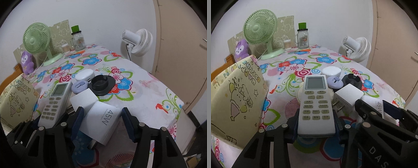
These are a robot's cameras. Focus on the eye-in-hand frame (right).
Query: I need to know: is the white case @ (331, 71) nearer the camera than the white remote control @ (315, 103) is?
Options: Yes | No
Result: No
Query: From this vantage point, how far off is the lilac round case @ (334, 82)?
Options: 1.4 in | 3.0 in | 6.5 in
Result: 6.5 in
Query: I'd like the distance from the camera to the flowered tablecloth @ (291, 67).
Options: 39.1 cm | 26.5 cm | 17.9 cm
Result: 26.5 cm
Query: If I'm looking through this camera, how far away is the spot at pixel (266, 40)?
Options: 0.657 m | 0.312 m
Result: 0.312 m
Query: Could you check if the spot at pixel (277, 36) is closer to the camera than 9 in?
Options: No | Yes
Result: No
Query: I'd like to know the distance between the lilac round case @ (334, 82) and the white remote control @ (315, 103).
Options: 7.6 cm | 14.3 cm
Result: 7.6 cm
